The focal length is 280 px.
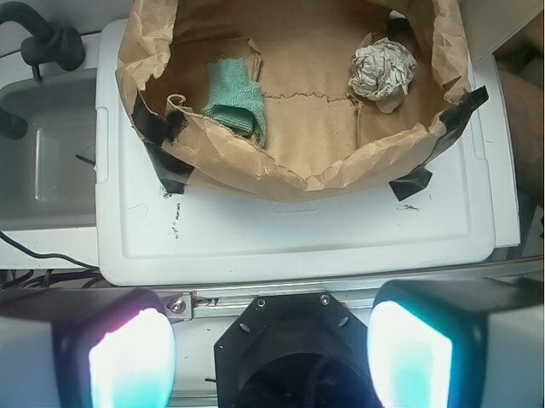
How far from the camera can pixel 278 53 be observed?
290 millimetres

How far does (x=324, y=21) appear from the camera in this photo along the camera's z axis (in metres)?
0.28

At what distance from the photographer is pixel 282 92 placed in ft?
0.94

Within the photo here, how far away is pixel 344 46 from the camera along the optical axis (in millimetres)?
287

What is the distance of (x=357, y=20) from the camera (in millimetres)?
282

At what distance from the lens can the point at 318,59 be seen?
288 millimetres

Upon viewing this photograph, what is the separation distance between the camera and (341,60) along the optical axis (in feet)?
0.94

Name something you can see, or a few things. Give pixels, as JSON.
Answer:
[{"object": "white plastic desk", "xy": [298, 229]}]
